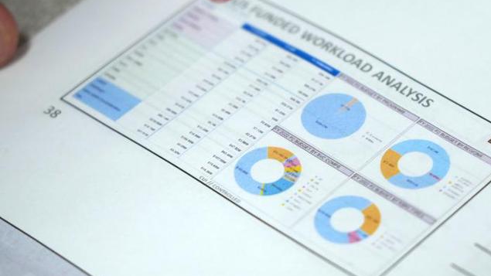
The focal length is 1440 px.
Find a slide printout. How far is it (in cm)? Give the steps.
Location: (298, 127)
Opposite edges: (117, 58), (472, 193)
Size in pixels = √((472 − 117)² + (193 − 58)²) = 380 px
Physical size ≈ 8.8 cm
Depth = focal length × physical size / size in pixels = 1440 × 8.8 / 380 = 33.3 cm
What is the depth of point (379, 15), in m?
0.357
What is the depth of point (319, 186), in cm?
32.0
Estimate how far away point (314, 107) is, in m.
0.336
